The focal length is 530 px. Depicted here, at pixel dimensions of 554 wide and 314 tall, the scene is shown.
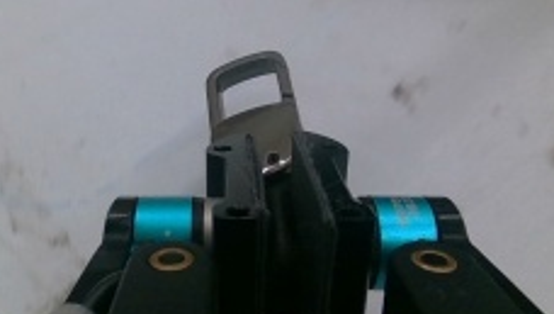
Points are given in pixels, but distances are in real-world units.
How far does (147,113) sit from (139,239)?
86mm

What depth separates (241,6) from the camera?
0.196m

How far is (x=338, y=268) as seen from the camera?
0.083 meters

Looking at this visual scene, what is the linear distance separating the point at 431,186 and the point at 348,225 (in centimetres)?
8.2

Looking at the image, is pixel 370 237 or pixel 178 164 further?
pixel 178 164

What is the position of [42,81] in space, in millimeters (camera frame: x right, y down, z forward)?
(-79, -25, 170)

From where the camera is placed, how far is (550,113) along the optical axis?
175mm

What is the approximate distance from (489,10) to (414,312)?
16.2 cm

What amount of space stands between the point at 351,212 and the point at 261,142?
1.71 inches

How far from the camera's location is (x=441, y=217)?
89mm

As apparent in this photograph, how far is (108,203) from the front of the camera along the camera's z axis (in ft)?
0.482

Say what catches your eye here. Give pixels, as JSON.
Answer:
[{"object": "small metal clasp", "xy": [253, 101]}]

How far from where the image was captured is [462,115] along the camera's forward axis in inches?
6.81

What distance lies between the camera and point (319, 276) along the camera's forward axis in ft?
0.279

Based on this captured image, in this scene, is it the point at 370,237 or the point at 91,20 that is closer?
the point at 370,237

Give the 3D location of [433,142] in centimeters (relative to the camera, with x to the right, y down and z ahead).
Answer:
(4.7, -0.4, 16.6)

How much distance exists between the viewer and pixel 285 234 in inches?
3.85
